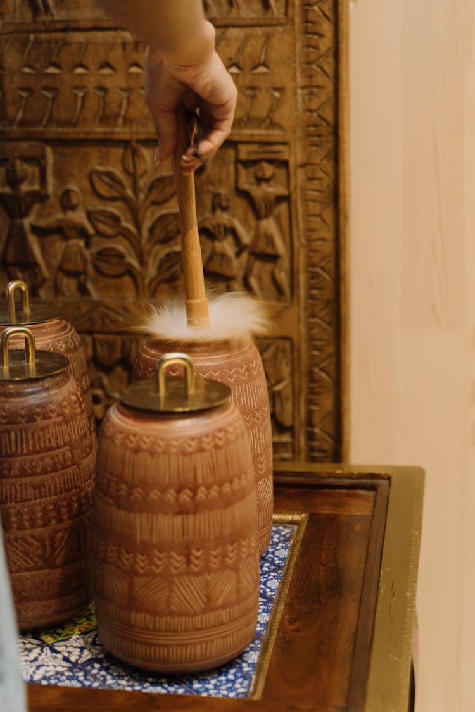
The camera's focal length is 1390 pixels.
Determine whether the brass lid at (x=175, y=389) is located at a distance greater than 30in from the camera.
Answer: yes
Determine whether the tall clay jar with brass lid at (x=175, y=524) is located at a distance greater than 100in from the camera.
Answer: no
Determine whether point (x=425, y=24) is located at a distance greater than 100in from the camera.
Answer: no
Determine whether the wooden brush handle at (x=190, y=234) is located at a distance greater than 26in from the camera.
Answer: yes
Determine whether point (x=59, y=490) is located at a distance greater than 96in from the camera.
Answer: no
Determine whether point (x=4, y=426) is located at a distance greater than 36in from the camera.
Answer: yes
